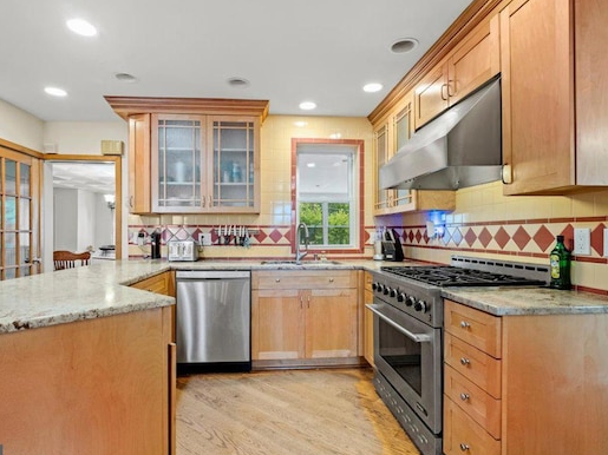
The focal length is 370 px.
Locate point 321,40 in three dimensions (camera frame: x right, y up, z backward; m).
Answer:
(0.11, 1.18, -2.29)

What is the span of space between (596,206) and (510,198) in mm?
529

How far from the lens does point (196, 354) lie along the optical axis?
3050mm

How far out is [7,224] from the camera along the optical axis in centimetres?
345

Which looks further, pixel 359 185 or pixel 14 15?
pixel 359 185

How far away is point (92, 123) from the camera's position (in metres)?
3.92

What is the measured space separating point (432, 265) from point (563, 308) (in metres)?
1.42

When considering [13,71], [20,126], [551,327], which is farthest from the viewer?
[20,126]

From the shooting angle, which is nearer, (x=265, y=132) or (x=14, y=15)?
(x=14, y=15)

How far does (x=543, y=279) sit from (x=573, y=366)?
56 cm

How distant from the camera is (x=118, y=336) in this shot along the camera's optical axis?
119 cm

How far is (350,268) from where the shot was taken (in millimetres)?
3139

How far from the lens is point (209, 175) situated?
3446mm

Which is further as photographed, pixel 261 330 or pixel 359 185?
pixel 359 185

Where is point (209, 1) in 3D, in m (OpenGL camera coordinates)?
(-0.50, 1.19, -1.89)

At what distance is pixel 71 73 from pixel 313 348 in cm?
288

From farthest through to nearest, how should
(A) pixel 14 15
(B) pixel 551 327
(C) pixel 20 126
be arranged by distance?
(C) pixel 20 126 > (A) pixel 14 15 > (B) pixel 551 327

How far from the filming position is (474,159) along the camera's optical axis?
71.6 inches

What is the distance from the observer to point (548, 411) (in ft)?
4.63

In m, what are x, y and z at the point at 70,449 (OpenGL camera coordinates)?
(-0.67, -0.64, -1.06)

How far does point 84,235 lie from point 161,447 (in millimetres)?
10210

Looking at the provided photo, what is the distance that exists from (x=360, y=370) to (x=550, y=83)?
2.52m

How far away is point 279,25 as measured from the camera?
2.11 m
